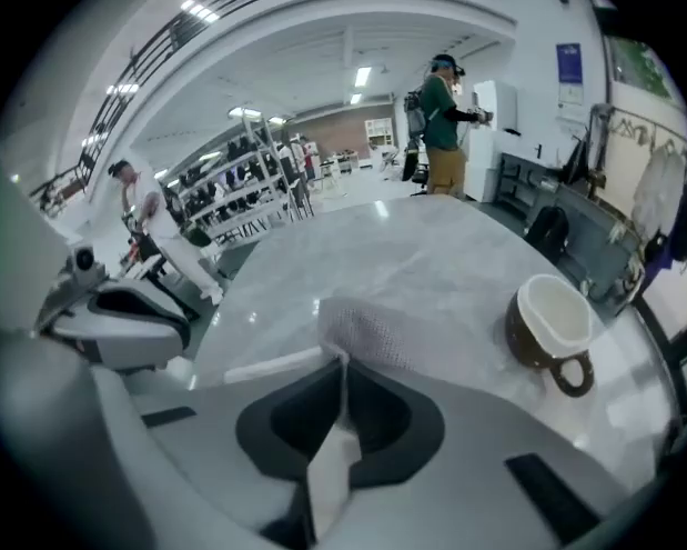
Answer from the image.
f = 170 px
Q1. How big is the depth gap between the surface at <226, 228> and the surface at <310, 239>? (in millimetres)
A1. 2093 mm.

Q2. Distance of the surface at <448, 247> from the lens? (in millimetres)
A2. 287 mm.

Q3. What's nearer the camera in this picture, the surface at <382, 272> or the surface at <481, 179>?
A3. The surface at <382, 272>.

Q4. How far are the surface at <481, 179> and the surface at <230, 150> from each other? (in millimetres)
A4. 3598 mm.

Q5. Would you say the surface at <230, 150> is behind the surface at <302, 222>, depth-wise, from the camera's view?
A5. Yes.

